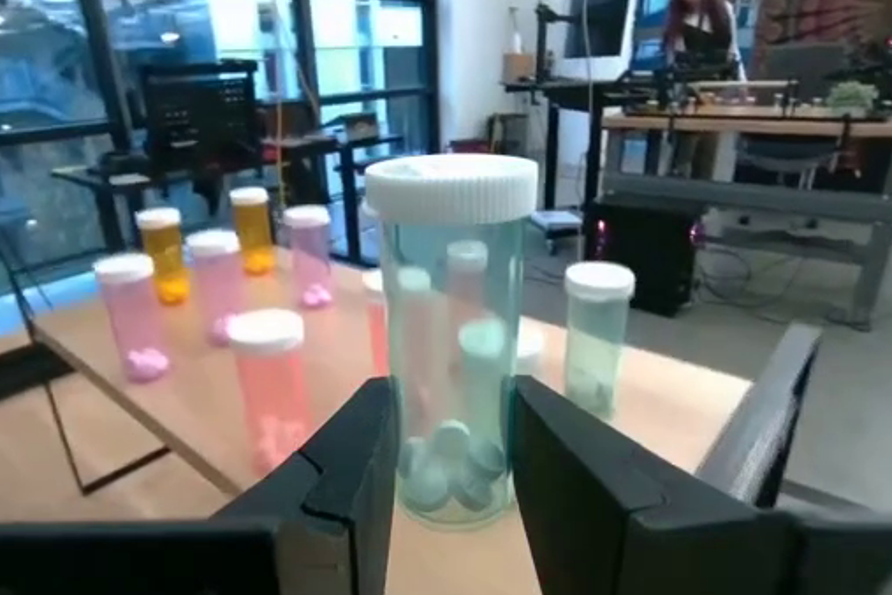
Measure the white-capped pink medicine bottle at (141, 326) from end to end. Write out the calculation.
Actual size ≈ 6.6 cm
Edges: (119, 253), (157, 378)
Size in the image = √((157 − 119)² + (378 − 253)²) = 131 px
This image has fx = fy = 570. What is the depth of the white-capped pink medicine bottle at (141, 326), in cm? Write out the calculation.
Distance from the camera = focal length × actual size / size in the image = 570 × 6.6 / 131 = 28.7 cm
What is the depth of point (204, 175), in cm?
227.8
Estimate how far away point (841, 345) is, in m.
2.253
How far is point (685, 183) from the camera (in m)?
2.559
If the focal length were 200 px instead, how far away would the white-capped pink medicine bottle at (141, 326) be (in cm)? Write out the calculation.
Distance from the camera = focal length × actual size / size in the image = 200 × 6.6 / 131 = 10.1 cm
